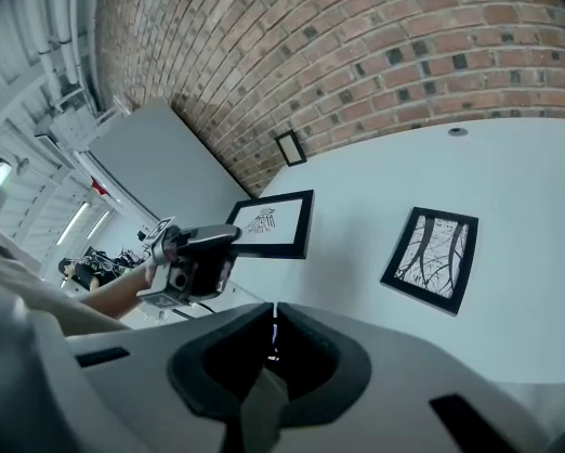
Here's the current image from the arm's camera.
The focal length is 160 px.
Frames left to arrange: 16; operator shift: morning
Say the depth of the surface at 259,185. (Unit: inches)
About 42.3 in.
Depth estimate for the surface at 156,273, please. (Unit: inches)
About 8.2 in.
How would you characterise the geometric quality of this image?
The image shows strong wide-angle distortion, with straight lines appearing curved.
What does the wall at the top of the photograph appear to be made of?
Reddish bricks with mortar
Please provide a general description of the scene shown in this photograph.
The wide-angle view shows a white surface with several dark-framed items on it, beside a wall. At the left, a person's arm extends into view with a hand at a grey and black device. Dark gripper jaws appear at the bottom of the image.
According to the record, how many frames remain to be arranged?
16 frames
